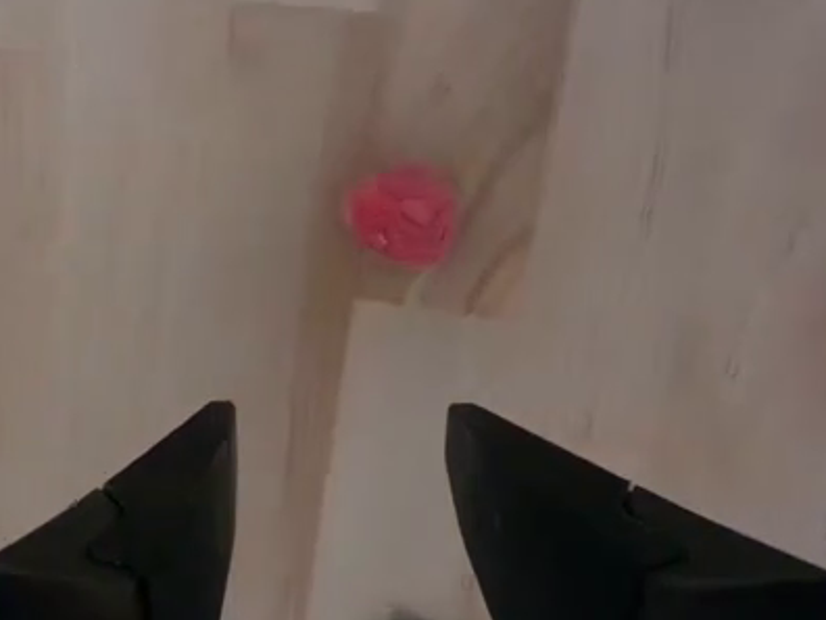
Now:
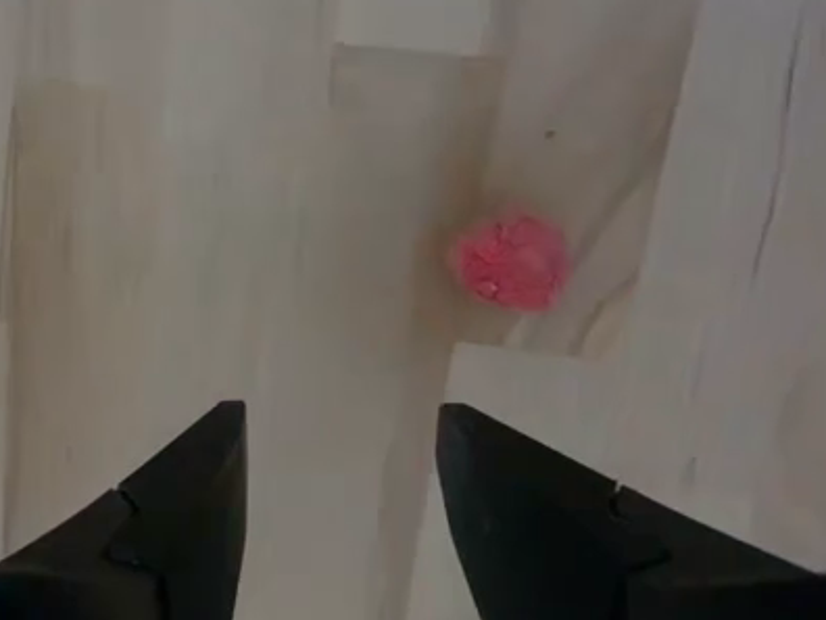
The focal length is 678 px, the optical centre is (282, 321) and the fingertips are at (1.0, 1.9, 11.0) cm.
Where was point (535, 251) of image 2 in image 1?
[429, 205]
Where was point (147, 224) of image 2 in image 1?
[52, 183]
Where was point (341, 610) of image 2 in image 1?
[250, 566]
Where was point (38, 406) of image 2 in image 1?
out of view
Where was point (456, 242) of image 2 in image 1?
[348, 196]
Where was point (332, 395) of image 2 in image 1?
[234, 352]
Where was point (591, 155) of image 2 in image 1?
[481, 108]
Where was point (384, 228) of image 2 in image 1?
[282, 185]
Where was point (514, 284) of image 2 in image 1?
[407, 238]
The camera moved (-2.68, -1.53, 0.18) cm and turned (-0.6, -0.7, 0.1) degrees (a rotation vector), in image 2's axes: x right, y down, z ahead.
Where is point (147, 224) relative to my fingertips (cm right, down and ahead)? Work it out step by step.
In image 1: (52, 183)
Lens distortion: small
Corrected for the turn = (52, 183) rotated by (0.6, 0.7, -0.1) degrees = (60, 177)
Shift in x = 60 - 147 = -87 px
Pixels from centre = 60 - 282 = -222 px
Depth = (focal length * move right - pixels from centre * move ahead) / shift = (678 * (-2.68) - (-222) * 0.18) / (-87) = (-1817.04 - (-39.96)) / (-87) = -1777.08 / (-87) = 20.4 cm
Right of the camera = (x - centre x) * depth / focal length = (147 - 282) * 20.4 / 678 = -4.1 cm
Down from the camera = (y - centre y) * depth / focal length = (224 - 321) * 20.4 / 678 = -2.9 cm
Offset = (right, down, depth) - fingertips = (-4.1, -2.9, 20.4) - (1.0, 1.9, 11.0) = (-5.1, -4.8, 9.4) cm
If I closed now, would that point be between the fingertips? no
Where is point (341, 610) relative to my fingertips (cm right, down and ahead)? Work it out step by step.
In image 1: (250, 566)
Lens distortion: small
Corrected for the turn = (250, 566) rotated by (0.6, 0.7, -0.1) degrees = (259, 558)
Shift in x = 259 - 341 = -82 px
Pixels from centre = 259 - 282 = -23 px
Depth = (focal length * move right - pixels from centre * move ahead) / shift = (678 * (-2.68) - (-23) * 0.18) / (-82) = (-1817.04 - (-4.14)) / (-82) = -1812.9 / (-82) = 22.1 cm
Right of the camera = (x - centre x) * depth / focal length = (341 - 282) * 22.1 / 678 = 1.9 cm
Down from the camera = (y - centre y) * depth / focal length = (610 - 321) * 22.1 / 678 = 9.4 cm
Offset = (right, down, depth) - fingertips = (1.9, 9.4, 22.1) - (1.0, 1.9, 11.0) = (0.9, 7.5, 11.1) cm
If I closed now, would that point be between the fingertips? no
